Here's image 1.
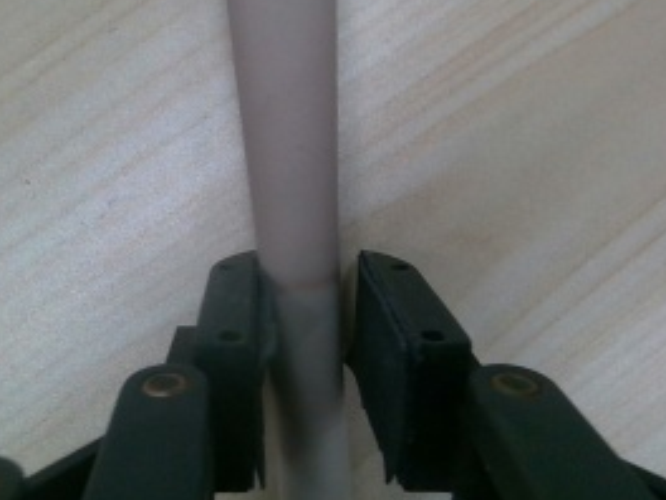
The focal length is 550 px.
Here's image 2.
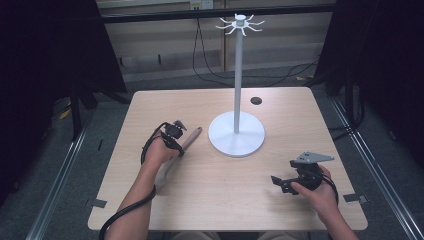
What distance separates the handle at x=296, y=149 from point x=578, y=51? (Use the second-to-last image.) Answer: ~72 millimeters
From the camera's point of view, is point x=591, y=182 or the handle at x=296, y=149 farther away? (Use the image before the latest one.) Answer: point x=591, y=182
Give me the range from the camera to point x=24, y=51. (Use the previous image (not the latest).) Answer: ~104 millimeters
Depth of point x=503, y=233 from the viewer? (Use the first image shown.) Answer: ~119 millimeters
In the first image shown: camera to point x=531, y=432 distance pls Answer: ~64 millimeters
